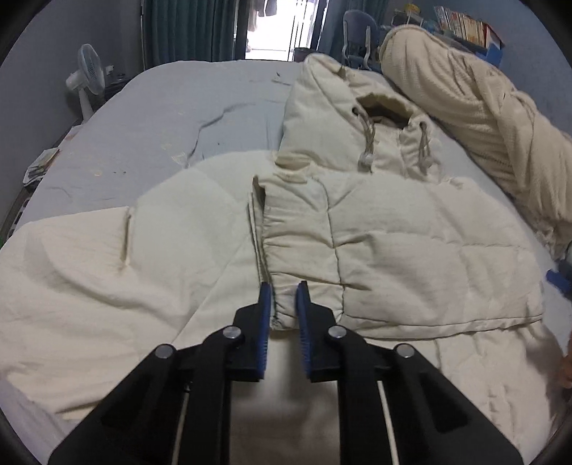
Query: Is the spot at pixel (x=153, y=233) located more distant from the camera compared to the spot at pixel (x=175, y=79)?
A: No
B: Yes
Result: A
Query: is the spot at pixel (x=419, y=263) further away than 40 cm from cam
A: No
B: Yes
Result: A
Query: In this picture, how far from the camera is the spot at pixel (x=255, y=360)?
A: 3.1 cm
B: 1.4 cm
C: 14.4 cm
D: 6.6 cm
Result: D
